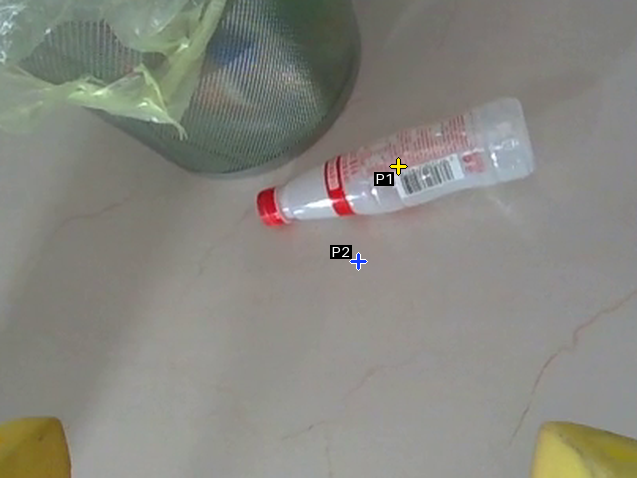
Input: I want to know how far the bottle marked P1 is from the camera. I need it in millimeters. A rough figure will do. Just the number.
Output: 428
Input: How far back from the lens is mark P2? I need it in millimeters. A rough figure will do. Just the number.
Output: 474
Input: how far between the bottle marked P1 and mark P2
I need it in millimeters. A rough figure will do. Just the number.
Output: 84
